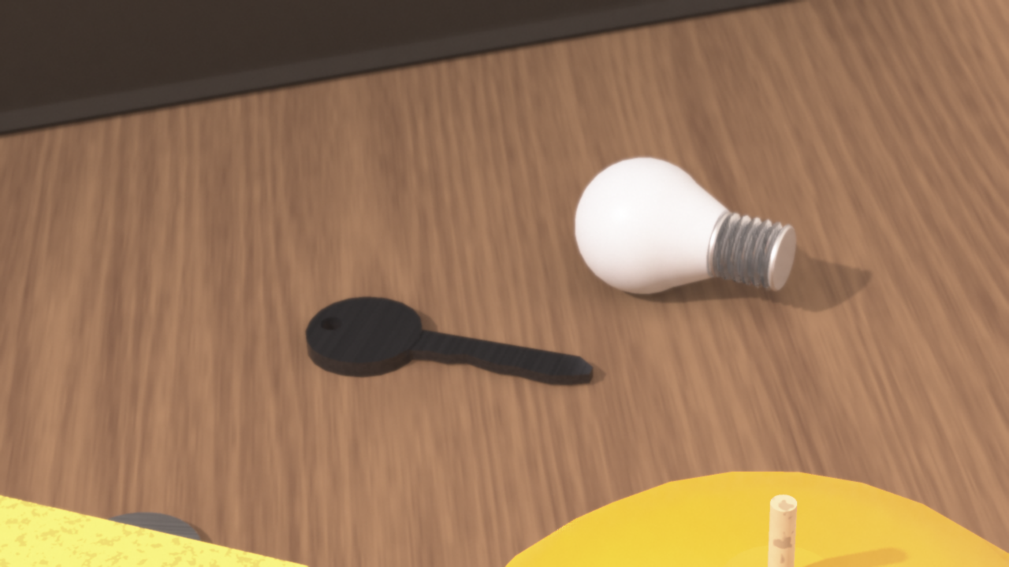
Q1. What is the distance between the key located at x=402, y=339 and the spot at pixel x=67, y=496, measured point to point? (in m)
A1. About 0.063 meters

Q2. what's the real distance the bulb located at x=673, y=232 to the spot at pixel x=39, y=224
(in m)
A2. About 0.124 meters

Q3. Along the viewing direction, how far away is the key located at x=402, y=339? (in m)
A3. About 0.378 meters

Q4. Give me the range from the camera to the spot at pixel x=46, y=98. (in m)
A4. About 0.444 meters

